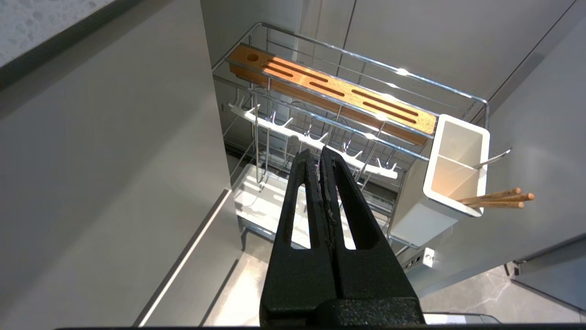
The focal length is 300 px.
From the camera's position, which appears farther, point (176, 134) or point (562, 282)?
point (562, 282)

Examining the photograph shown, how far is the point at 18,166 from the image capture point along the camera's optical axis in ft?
0.580

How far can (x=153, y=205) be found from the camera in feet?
1.085

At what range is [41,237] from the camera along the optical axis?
0.690 ft

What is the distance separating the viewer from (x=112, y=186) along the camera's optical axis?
0.260 meters

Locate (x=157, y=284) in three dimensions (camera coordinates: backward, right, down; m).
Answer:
(-0.418, -0.189, 0.163)

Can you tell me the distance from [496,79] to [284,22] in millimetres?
413

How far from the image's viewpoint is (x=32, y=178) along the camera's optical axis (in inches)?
7.38

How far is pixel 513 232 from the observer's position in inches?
13.41

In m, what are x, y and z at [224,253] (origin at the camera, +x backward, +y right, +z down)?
(-0.678, -0.153, 0.191)

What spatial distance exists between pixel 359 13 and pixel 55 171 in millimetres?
555

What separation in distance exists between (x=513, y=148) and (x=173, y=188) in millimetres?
469

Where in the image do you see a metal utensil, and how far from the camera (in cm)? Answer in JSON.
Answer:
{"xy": [492, 159], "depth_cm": 42.3}

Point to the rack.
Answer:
(366,60)

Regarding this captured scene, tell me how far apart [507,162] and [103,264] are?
20.64 inches

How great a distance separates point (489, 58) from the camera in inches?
20.75

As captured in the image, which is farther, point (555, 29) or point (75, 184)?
point (555, 29)

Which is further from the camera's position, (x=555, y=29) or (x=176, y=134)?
(x=555, y=29)

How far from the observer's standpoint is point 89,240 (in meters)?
0.259
